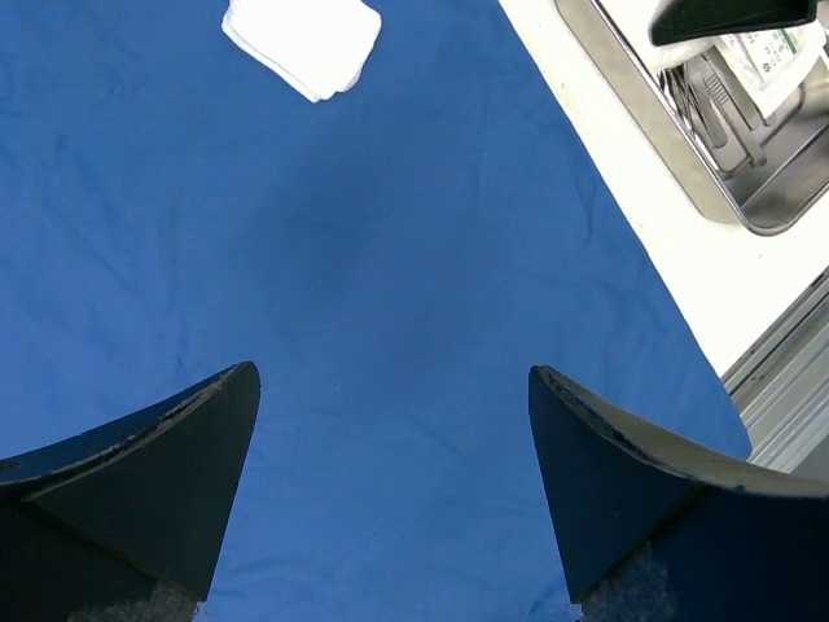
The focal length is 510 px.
Determine the axial distance between the fingertips and the royal-blue cloth sheet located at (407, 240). Give it in centimeters. Roughly is fine. Just the number. -> 17
